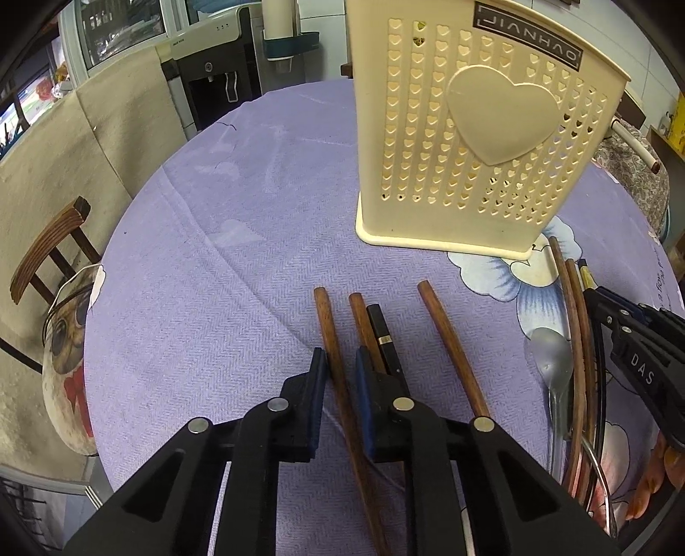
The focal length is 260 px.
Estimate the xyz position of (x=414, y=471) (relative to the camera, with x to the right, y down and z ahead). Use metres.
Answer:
(0.018, 0.045, 0.051)

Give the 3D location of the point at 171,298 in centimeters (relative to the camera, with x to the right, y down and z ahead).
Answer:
(-11.6, 0.7, 15.2)

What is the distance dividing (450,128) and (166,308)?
0.193 m

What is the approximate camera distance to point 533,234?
138 mm

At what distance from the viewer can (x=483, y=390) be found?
114mm

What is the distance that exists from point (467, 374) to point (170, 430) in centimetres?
16.1

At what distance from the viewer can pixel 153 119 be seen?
545 mm

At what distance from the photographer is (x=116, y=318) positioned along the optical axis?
144 mm

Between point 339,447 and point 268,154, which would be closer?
point 339,447

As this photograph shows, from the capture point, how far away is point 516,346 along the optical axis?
12.5 cm

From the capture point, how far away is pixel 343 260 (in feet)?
0.526

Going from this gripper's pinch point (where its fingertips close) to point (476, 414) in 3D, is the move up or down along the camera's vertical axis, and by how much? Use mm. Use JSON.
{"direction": "down", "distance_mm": 27}

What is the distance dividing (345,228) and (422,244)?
5.3 cm

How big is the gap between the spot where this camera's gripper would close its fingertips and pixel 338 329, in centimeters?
1.5

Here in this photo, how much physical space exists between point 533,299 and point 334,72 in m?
0.895

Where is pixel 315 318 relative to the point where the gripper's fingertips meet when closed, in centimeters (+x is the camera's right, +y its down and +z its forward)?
(-1.4, -1.8, 1.1)

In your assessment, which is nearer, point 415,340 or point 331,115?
point 415,340

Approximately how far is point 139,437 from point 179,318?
8.3 centimetres

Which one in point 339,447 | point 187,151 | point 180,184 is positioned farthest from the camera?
point 187,151

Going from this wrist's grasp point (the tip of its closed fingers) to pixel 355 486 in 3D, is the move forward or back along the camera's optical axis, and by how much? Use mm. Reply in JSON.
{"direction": "back", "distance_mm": 36}

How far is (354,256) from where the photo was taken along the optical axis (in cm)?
16.2

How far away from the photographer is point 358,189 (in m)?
0.196

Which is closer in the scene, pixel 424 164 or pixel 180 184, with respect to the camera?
pixel 424 164

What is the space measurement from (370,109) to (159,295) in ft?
0.570

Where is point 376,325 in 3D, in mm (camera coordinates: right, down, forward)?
(18, 19, 133)

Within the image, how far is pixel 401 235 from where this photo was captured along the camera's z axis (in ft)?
0.529

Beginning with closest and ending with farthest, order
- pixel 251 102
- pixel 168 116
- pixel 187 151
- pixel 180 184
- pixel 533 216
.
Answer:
pixel 533 216 → pixel 180 184 → pixel 187 151 → pixel 251 102 → pixel 168 116
